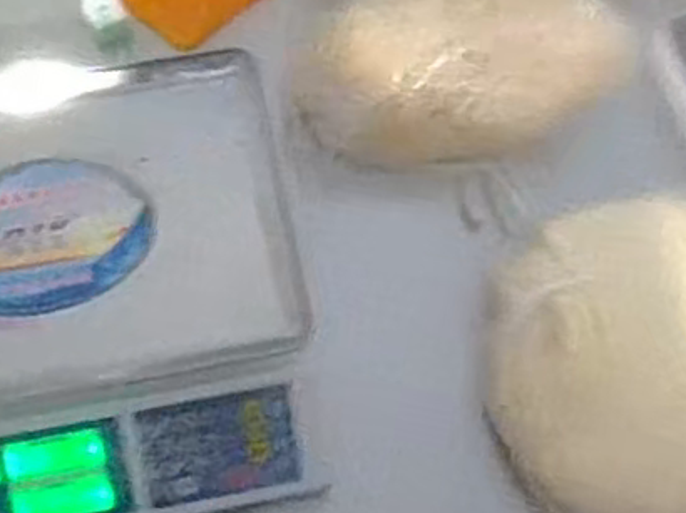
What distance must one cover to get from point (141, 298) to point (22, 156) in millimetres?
127

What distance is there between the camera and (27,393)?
27.44 inches

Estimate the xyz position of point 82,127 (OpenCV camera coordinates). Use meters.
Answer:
(-0.179, -0.089, 0.707)

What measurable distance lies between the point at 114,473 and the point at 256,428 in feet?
0.33

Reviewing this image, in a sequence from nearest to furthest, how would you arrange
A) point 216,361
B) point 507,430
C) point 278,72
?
point 216,361 < point 507,430 < point 278,72

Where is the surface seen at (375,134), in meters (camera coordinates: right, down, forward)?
(0.026, -0.098, 0.831)

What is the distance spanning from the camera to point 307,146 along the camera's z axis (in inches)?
33.28

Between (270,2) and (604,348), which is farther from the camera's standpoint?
(270,2)

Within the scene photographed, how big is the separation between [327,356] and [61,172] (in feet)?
1.25

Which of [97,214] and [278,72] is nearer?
[97,214]

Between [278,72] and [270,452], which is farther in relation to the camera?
[278,72]

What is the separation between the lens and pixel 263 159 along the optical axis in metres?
0.70

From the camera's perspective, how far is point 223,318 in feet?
2.25

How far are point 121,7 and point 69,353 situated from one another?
31.6 cm

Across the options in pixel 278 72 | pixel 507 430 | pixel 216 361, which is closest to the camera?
pixel 216 361

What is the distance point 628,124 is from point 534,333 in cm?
36.2

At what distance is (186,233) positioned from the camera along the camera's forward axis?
0.70m

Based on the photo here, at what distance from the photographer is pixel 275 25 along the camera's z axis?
85.3 centimetres

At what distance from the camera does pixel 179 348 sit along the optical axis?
0.69 meters

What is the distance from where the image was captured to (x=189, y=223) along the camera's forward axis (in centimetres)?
70.0

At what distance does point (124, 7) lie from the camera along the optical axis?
33.78 inches

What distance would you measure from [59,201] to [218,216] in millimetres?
111

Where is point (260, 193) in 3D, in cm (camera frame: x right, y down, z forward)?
(-5.6, -4.3, 69.2)
